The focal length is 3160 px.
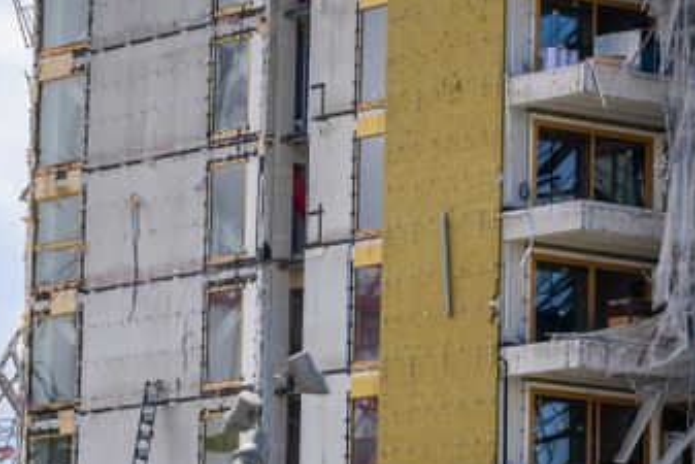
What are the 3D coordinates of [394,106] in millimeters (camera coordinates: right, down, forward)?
(1137, -3015, 75663)

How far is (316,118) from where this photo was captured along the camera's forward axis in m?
78.0

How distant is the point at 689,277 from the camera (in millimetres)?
70684

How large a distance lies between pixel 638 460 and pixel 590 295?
3.98 metres

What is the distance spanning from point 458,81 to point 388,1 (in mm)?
3330

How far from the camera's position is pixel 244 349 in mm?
79738

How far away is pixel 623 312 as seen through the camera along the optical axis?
72.8 metres

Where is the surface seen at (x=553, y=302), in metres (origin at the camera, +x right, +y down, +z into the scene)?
(4.77, 1.62, 73.03)

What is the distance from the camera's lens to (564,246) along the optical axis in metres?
72.8

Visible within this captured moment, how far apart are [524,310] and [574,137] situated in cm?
446

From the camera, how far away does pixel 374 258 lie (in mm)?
75940

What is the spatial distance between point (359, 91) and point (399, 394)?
773cm

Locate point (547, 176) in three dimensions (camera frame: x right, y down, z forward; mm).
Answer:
(4660, -1297, 73512)

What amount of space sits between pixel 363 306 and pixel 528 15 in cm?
816

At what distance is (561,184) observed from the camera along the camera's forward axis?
241ft

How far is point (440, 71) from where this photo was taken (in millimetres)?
74772

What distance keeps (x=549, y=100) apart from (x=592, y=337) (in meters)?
5.68

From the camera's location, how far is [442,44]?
74.8m
